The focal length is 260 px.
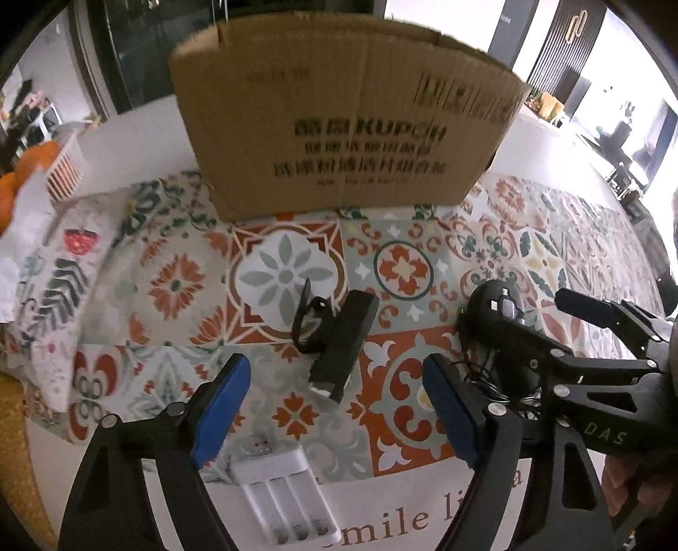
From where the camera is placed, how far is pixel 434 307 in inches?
7.59

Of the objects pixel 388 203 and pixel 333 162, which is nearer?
pixel 333 162

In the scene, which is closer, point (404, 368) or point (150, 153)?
point (404, 368)

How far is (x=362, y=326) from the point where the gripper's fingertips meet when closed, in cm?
3.1

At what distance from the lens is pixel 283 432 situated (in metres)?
0.149

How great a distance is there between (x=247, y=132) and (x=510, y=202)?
0.301 m

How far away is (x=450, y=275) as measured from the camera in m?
0.206

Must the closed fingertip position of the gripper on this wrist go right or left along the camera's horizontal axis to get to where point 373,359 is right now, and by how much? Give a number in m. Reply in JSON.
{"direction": "right", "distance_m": 0.026}

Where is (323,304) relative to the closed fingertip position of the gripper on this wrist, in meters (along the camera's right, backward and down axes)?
(-0.008, -0.041, -0.024)

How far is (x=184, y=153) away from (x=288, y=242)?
0.204 meters

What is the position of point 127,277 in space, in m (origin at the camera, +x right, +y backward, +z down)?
(-0.190, -0.182, -0.010)

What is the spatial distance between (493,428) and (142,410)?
216 mm

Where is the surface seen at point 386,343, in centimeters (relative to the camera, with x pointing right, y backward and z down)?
(3.6, -17.9, 3.9)

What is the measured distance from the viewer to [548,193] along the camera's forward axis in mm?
290

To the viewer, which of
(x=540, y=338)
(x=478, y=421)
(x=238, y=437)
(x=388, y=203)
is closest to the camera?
(x=478, y=421)

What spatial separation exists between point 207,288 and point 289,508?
0.556ft

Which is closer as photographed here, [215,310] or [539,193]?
[215,310]

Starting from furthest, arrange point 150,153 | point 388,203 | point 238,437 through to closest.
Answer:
point 150,153
point 388,203
point 238,437

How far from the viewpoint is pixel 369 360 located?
0.569 feet

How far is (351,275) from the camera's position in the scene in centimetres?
19.9

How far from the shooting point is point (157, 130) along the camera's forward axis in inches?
11.08

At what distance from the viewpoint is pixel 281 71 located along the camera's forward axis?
0.100m

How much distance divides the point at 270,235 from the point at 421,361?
154mm

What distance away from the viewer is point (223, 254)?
0.198 metres

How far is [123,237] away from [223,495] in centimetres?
25.1

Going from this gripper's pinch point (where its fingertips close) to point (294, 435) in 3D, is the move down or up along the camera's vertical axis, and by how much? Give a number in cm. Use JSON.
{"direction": "down", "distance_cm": 6.1}

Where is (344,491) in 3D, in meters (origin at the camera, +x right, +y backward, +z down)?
(0.005, -0.134, 0.134)
